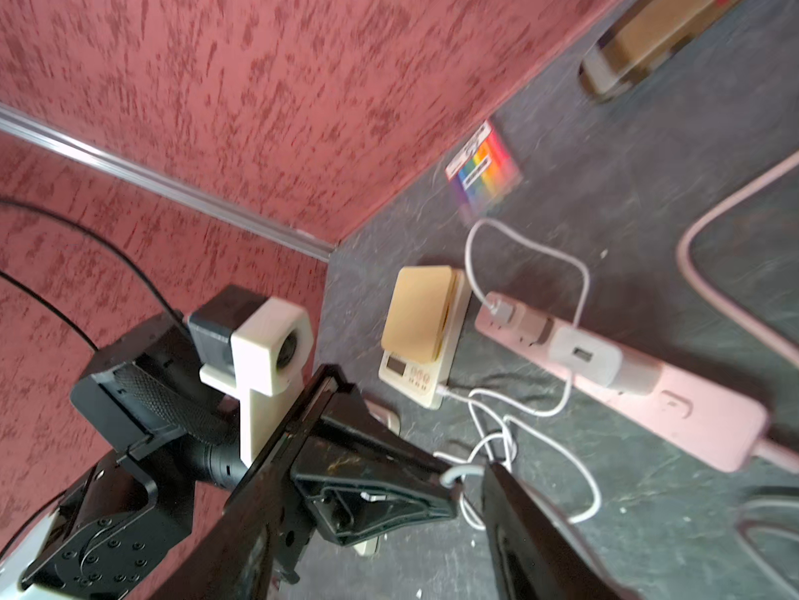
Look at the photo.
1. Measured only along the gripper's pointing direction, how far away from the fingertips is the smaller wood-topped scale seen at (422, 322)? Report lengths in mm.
340 mm
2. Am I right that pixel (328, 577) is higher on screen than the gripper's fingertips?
no
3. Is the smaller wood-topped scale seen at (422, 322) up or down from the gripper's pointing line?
down
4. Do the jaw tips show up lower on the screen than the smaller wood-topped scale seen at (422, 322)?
yes
